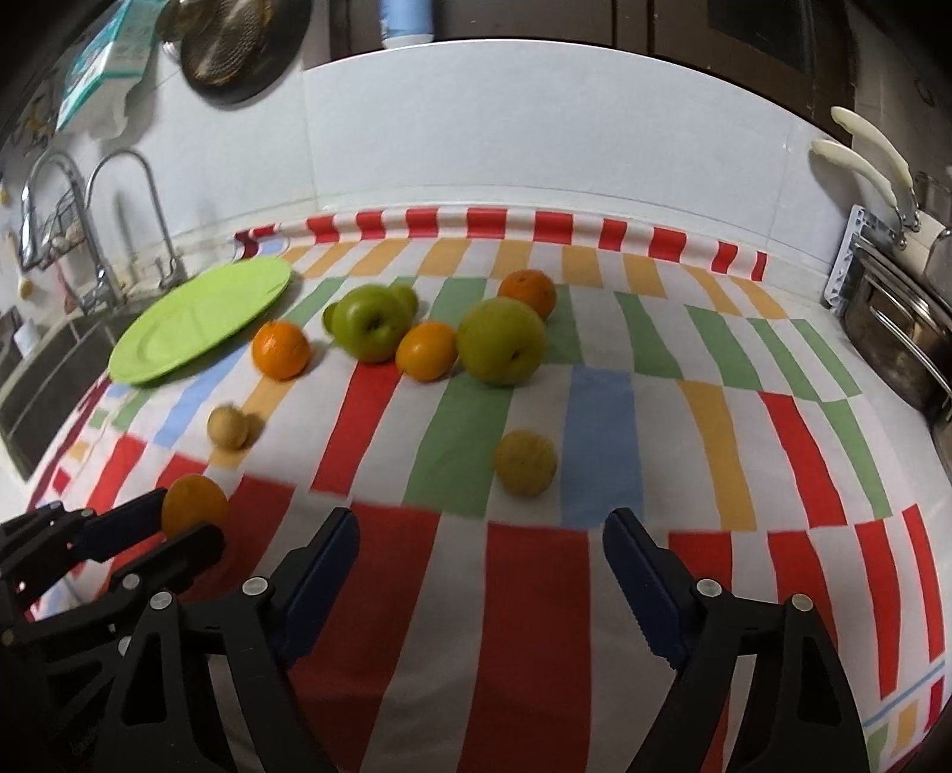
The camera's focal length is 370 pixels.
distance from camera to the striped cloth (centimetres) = 11
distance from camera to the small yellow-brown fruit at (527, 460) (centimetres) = 15
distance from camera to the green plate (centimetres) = 30
